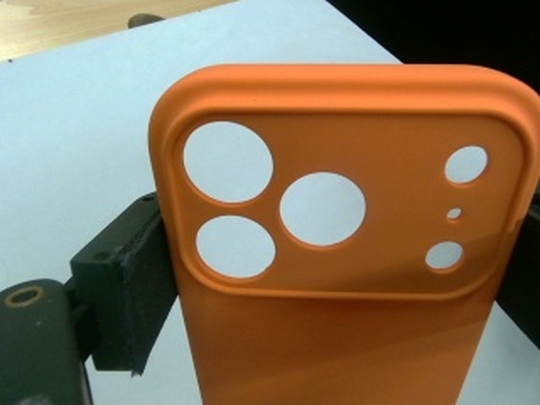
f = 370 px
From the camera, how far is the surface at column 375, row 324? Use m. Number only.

0.087

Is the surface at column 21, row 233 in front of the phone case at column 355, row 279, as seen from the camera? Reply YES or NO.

NO

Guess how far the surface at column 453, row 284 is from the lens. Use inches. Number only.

3.2

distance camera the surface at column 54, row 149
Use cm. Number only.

27.8

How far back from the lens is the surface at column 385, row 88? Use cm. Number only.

6.4

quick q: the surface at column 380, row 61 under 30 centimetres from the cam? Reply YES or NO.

NO

